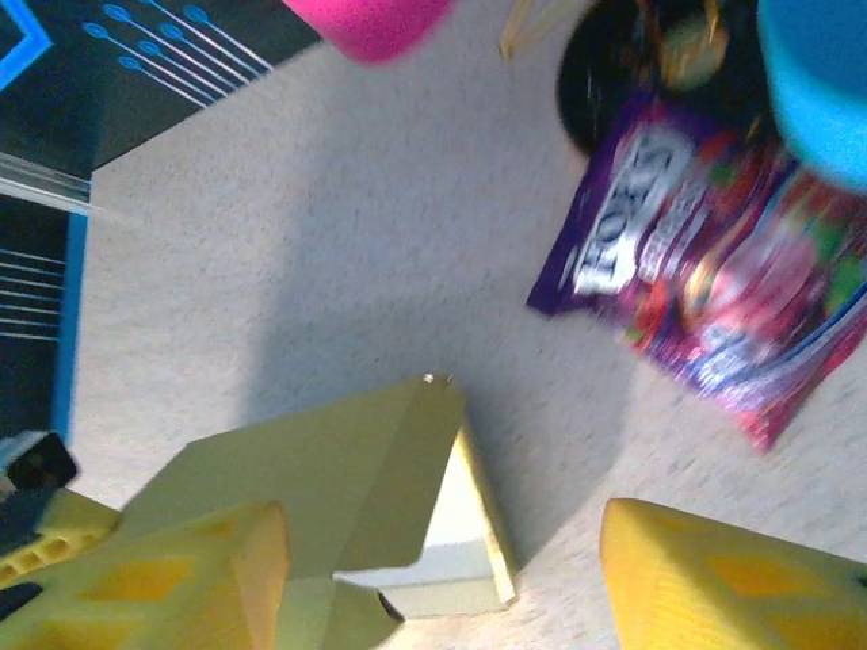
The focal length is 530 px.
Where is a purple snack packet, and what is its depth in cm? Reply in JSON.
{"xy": [702, 243], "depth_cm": 24.8}
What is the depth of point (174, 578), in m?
0.070
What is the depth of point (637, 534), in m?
0.077
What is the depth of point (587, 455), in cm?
31.3
